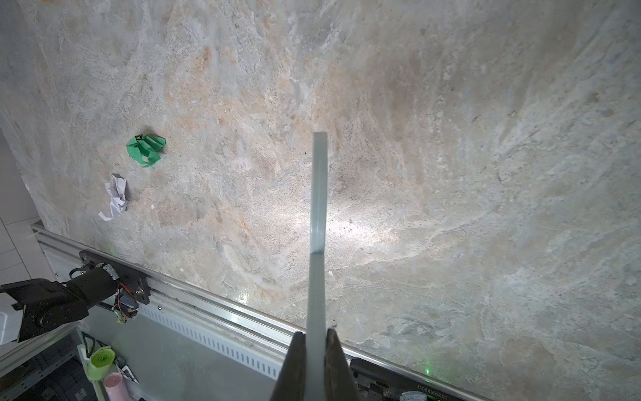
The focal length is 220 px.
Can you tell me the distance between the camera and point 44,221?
0.542m

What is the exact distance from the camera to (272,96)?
231 millimetres

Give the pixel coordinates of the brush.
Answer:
(319, 194)

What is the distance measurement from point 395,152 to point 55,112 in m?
0.545

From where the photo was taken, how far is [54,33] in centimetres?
31.6

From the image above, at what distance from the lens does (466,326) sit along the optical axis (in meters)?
0.235

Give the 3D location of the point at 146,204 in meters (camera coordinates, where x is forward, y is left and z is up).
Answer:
(0.370, 0.267, 0.020)

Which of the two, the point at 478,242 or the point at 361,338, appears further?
the point at 361,338

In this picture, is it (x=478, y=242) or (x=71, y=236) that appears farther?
(x=71, y=236)

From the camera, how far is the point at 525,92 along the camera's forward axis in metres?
0.161

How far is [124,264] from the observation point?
1.509 ft

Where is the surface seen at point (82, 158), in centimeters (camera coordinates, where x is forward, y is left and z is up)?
(39.4, 39.6, 9.7)

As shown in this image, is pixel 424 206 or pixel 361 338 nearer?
pixel 424 206

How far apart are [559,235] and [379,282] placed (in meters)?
0.155

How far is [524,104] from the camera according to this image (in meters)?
0.163

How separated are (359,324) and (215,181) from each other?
25.7 centimetres

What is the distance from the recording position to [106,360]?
62.7 centimetres

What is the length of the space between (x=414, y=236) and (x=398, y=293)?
68 mm
